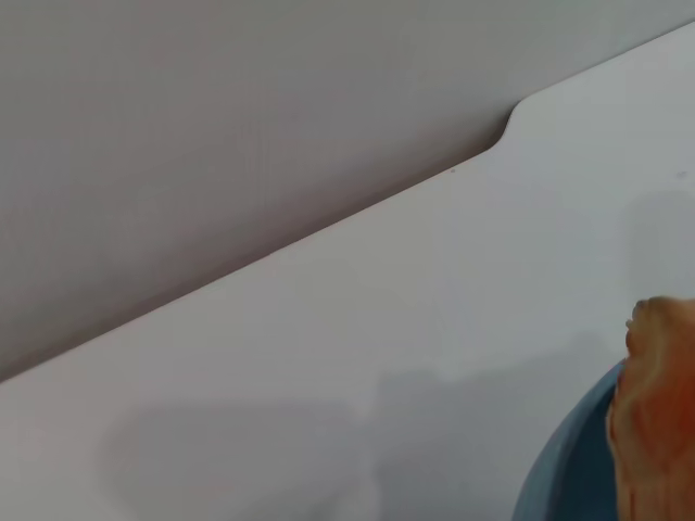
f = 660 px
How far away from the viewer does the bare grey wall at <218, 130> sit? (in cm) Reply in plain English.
The bare grey wall at <218, 130> sits 28.4 centimetres from the camera.
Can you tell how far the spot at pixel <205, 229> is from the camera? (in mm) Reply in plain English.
From the lens, the spot at pixel <205, 229> is about 325 millimetres away.
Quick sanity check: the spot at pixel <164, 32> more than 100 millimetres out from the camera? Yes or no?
Yes.
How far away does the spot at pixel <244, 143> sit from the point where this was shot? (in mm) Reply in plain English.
The spot at pixel <244, 143> is at a depth of 299 millimetres.
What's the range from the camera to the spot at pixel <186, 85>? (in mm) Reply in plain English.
The depth of the spot at pixel <186, 85> is 257 millimetres.
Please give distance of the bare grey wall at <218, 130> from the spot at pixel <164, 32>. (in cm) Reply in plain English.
The distance from the bare grey wall at <218, 130> to the spot at pixel <164, 32> is 5.6 centimetres.
